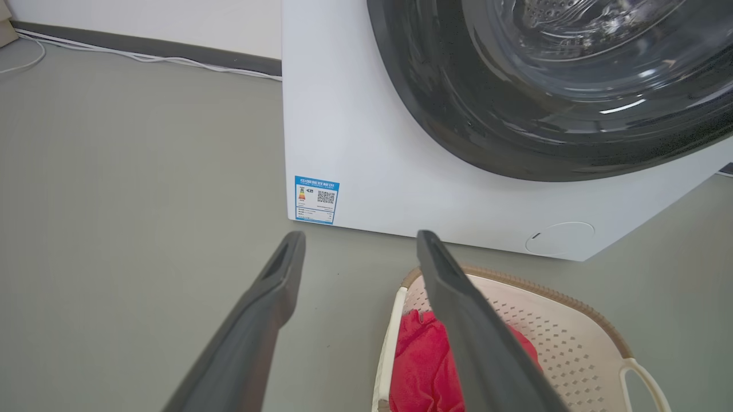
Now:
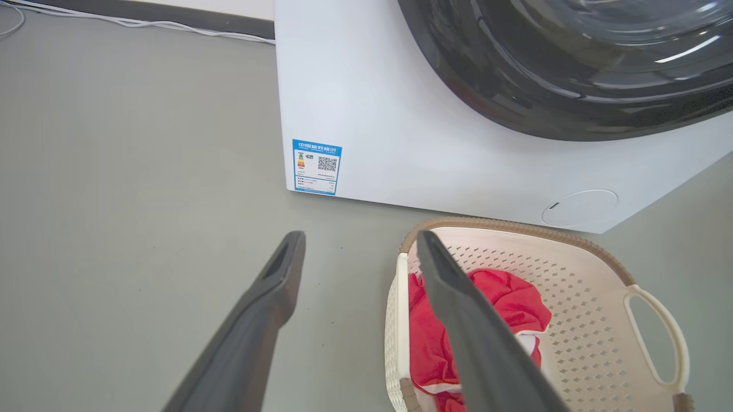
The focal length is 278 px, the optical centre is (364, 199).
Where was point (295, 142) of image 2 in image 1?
[297, 178]
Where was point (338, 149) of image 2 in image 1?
[336, 184]
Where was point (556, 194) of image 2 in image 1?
[537, 226]
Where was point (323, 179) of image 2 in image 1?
[322, 210]
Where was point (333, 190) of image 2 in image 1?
[331, 220]
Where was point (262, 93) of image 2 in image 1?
[266, 127]
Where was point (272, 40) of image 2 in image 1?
[277, 77]
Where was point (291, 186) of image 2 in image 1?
[292, 216]
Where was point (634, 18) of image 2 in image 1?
[588, 80]
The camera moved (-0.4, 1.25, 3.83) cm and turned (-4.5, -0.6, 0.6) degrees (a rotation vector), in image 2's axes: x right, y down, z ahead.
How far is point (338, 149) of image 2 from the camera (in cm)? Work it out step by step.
In image 1: (336, 184)
Lens distortion: small
With the camera's turn undone = (336, 184) rotated by (4.5, 0.6, -0.6) degrees = (338, 162)
Shift in y = 162 − 149 = 13 px
Pixels from centre = 162 − 199 = -37 px
Depth = (focal length × move down − pixels from centre × move ahead) ÷ shift = (278 × 1.25 − (-37) × 3.83) ÷ 13 = (347.5 − (-141.71)) ÷ 13 = 489.21 ÷ 13 = 37.6 cm
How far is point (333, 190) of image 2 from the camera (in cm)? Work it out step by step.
In image 1: (331, 220)
Lens distortion: small
With the camera's turn undone = (331, 220) rotated by (4.5, 0.6, -0.6) degrees = (334, 198)
Shift in y = 198 − 190 = 8 px, too small to triangulate
Estimated depth ≈ 44.4 cm
